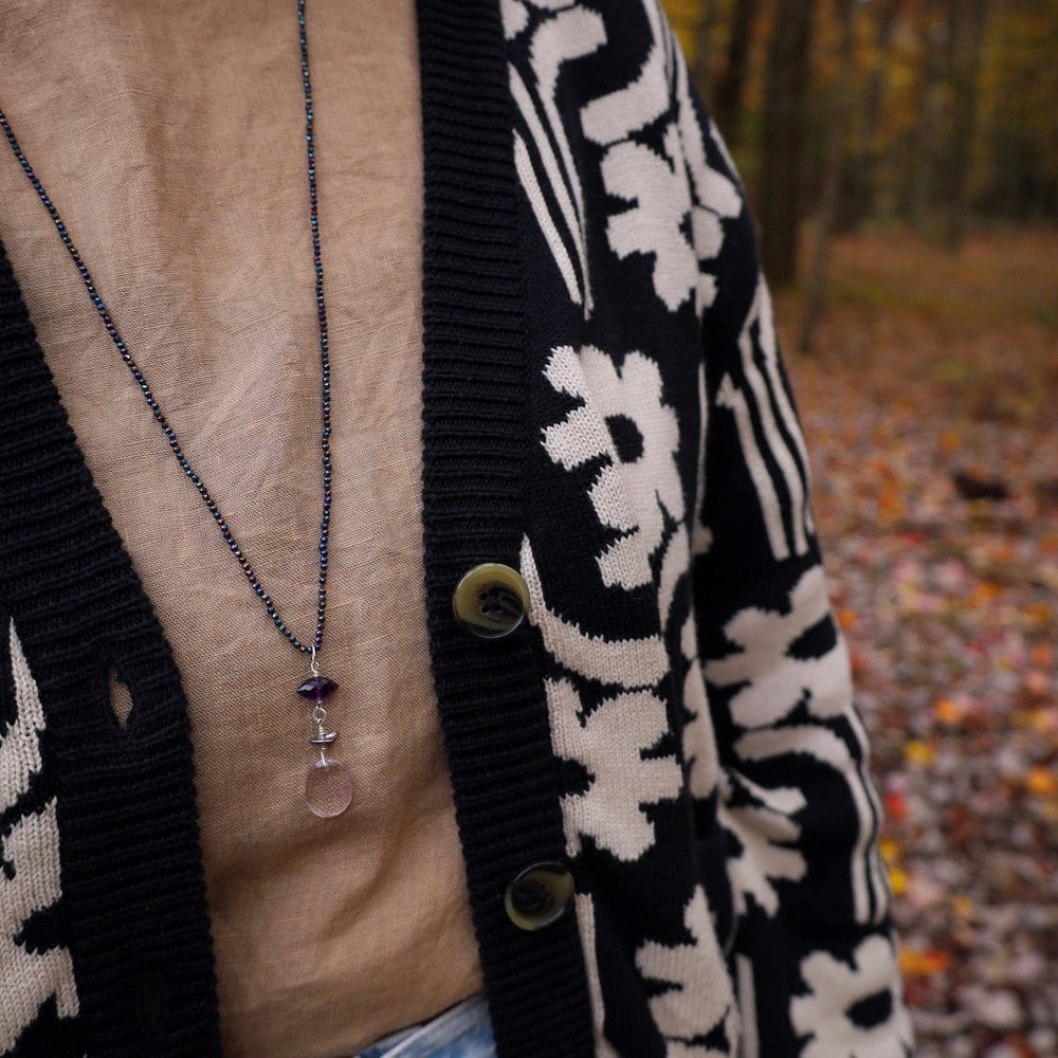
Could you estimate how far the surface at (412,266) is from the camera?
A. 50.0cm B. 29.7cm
A
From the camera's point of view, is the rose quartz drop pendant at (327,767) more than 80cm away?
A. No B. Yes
A
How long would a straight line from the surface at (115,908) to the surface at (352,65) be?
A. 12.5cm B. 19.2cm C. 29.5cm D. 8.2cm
C
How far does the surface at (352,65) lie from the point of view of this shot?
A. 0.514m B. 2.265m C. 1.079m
A
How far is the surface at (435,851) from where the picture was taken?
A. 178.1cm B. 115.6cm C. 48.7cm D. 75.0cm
C
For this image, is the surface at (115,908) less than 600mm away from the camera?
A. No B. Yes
B
